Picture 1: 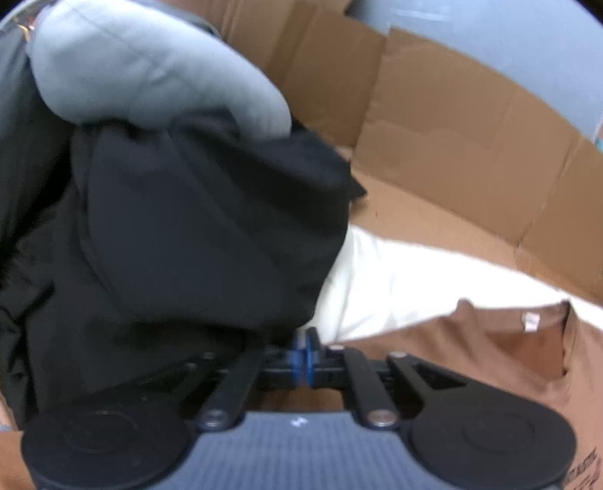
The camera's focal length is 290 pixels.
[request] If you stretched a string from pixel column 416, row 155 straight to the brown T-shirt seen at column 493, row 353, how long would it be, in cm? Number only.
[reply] 27.2
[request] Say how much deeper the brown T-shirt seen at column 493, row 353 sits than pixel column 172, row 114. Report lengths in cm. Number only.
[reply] 3.8
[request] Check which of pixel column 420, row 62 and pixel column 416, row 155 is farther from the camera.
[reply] pixel column 416, row 155
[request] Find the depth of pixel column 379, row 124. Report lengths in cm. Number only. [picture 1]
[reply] 34.9
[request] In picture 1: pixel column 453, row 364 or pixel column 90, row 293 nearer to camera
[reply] pixel column 90, row 293
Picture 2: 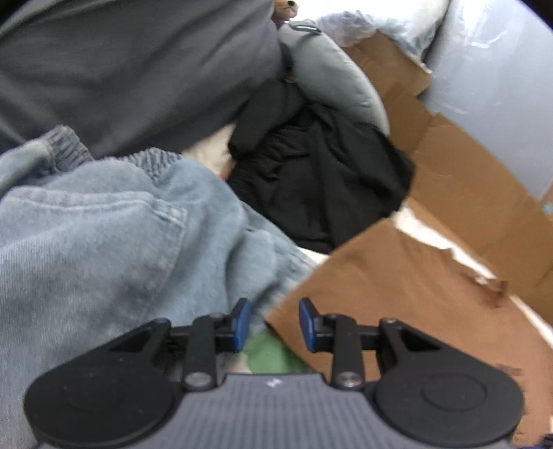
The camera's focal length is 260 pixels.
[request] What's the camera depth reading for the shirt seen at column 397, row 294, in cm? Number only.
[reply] 24.2
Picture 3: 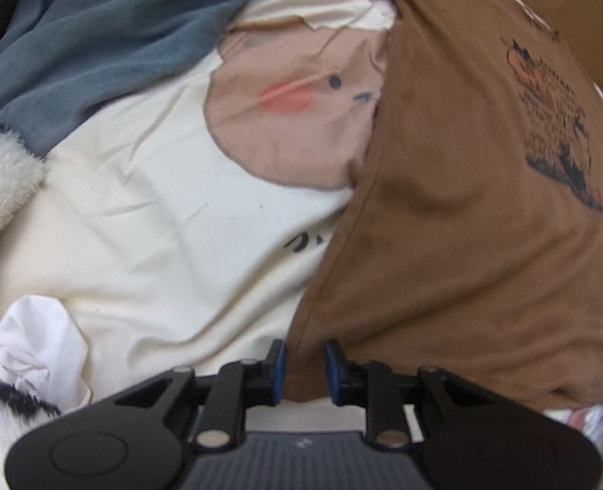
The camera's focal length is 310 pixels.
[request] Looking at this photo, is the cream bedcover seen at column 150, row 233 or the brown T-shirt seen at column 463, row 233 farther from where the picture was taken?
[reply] brown T-shirt
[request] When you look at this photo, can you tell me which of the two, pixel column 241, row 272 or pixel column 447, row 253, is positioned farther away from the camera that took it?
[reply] pixel column 447, row 253
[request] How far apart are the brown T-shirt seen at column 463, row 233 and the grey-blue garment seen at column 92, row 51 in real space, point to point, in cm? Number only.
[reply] 28.6
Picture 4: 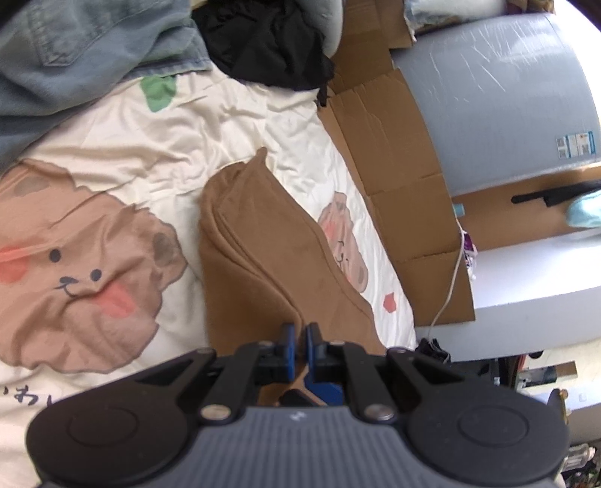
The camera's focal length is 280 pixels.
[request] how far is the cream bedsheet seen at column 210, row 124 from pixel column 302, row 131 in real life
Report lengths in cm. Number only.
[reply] 23.5
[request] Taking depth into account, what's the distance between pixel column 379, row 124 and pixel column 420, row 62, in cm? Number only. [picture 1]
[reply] 10.7
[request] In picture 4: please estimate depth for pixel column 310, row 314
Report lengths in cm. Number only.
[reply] 41.3
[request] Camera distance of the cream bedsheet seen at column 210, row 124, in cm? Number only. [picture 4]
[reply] 29.7
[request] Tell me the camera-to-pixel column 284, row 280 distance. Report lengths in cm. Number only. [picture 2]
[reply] 20.1
